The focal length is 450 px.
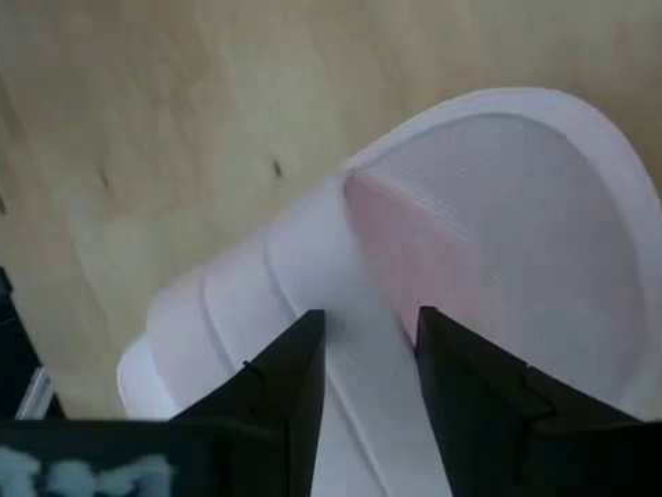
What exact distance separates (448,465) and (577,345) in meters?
0.054

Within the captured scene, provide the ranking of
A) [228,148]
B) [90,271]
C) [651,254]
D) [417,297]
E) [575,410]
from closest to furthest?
[575,410] < [651,254] < [417,297] < [228,148] < [90,271]

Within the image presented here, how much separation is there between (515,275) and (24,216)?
35.1 centimetres

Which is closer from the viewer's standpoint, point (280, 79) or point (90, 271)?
point (280, 79)

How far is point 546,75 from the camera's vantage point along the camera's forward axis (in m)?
0.107

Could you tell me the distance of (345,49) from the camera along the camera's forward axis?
0.444ft

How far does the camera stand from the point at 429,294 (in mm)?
131

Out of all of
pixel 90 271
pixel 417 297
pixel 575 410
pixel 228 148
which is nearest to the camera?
pixel 575 410

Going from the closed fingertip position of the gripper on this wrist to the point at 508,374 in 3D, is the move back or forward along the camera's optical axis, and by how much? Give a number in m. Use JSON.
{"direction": "back", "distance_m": 0.038}

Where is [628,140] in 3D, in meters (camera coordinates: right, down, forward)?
(0.068, -0.025, 0.102)

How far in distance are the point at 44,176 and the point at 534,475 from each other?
321mm

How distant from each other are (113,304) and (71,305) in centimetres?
7.0

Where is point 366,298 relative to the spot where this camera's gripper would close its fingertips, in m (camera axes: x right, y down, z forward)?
(0.000, -0.006, 0.006)

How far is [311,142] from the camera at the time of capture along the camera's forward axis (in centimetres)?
15.4

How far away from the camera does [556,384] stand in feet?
0.219

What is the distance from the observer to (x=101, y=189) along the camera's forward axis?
24.9cm

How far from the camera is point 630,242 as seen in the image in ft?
0.336

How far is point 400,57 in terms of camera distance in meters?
0.126

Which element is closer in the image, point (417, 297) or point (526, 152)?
point (526, 152)

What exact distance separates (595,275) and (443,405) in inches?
2.12

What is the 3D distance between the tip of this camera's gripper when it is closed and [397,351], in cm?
1.4

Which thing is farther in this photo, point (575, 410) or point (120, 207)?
point (120, 207)

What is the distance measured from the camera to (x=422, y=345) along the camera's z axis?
0.097 meters

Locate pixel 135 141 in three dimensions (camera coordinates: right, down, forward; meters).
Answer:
(-0.095, -0.052, 0.214)

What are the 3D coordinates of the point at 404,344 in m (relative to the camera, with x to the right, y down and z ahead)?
(0.019, 0.025, 0.116)

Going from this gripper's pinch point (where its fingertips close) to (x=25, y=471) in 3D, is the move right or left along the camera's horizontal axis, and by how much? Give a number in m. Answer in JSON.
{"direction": "left", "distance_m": 0.034}

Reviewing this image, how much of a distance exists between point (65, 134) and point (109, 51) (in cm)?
7.5
